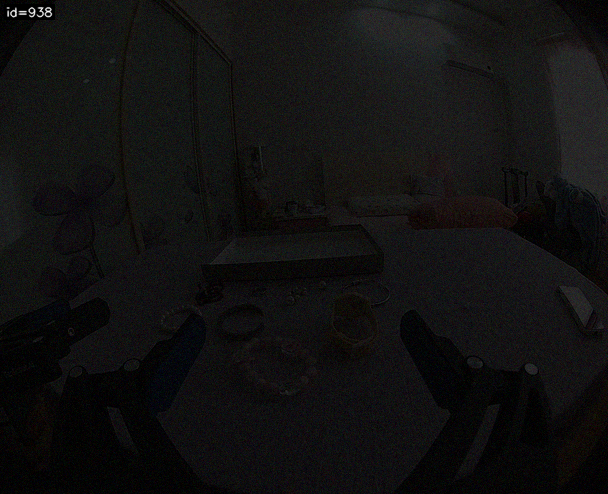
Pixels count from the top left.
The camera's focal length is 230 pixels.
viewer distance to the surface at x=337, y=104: 2.1 metres
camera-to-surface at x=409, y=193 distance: 2.3 metres
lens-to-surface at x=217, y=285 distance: 0.4 metres
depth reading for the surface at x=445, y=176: 2.2 metres
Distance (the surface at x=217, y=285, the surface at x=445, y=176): 2.6 metres
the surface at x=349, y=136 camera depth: 2.2 metres
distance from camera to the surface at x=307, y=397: 0.2 metres
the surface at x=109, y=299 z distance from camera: 0.4 metres
